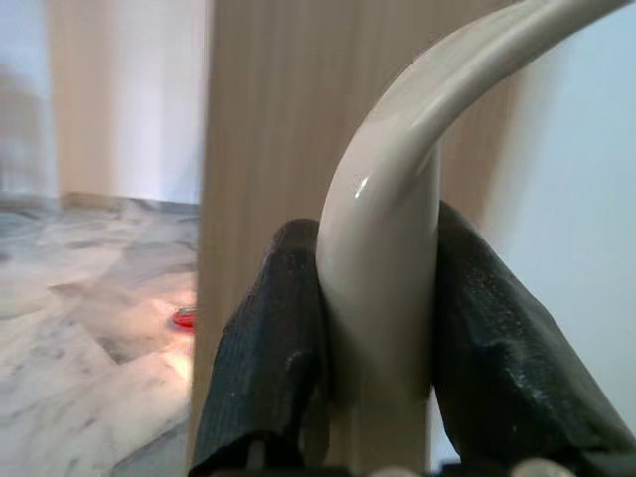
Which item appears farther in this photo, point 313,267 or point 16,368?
point 16,368

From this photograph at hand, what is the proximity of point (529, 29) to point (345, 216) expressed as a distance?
0.198ft

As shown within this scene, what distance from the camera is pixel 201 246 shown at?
73.8 cm

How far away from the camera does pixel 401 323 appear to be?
0.065 meters

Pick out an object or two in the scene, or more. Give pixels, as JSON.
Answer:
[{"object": "curved cream handle", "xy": [397, 199]}]

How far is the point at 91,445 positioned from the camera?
0.940 m

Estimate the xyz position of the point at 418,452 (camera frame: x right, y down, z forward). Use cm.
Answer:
(1.8, 4.1, 7.4)

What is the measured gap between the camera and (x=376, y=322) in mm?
65

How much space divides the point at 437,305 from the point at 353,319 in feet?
0.045

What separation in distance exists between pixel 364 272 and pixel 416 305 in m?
0.010

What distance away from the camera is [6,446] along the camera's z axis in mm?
912

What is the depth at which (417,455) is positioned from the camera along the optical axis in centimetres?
7.3

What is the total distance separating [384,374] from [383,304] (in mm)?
14

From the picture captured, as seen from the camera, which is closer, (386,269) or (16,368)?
(386,269)

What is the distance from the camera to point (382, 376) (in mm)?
69

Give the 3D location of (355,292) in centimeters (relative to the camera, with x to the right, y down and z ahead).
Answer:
(0.6, 0.9, 6.3)

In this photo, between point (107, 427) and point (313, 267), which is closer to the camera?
point (313, 267)

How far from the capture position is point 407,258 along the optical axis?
0.197 ft
